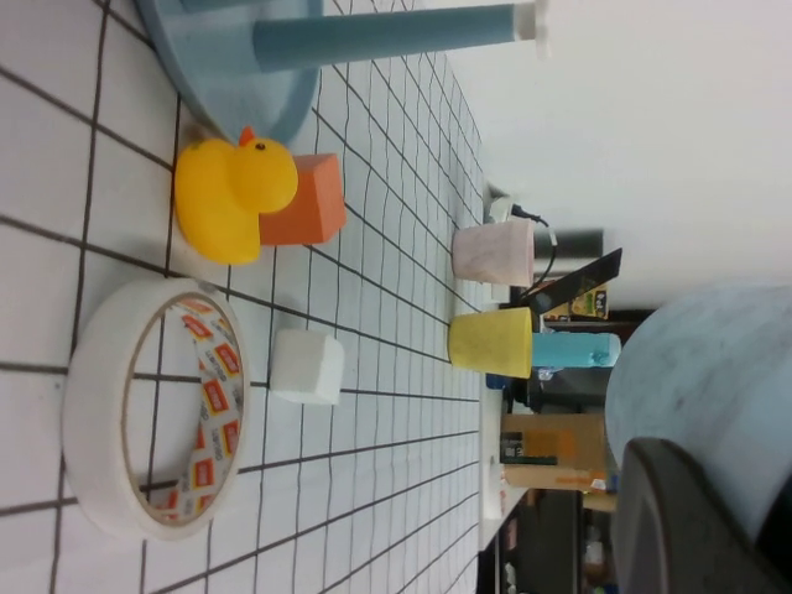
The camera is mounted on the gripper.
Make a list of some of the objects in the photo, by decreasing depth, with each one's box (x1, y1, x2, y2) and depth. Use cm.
light blue bottle: [532, 332, 621, 369]; 138.4 cm
cardboard box: [501, 415, 606, 491]; 128.8 cm
pink cup: [452, 219, 535, 287]; 82.6 cm
yellow cup: [448, 308, 532, 379]; 79.5 cm
white cube: [270, 329, 344, 405]; 37.9 cm
orange cube: [260, 155, 346, 245]; 35.4 cm
blue plastic stand: [137, 0, 323, 144]; 31.8 cm
yellow rubber duck: [174, 127, 298, 264]; 29.6 cm
white tape roll: [62, 280, 249, 540]; 23.5 cm

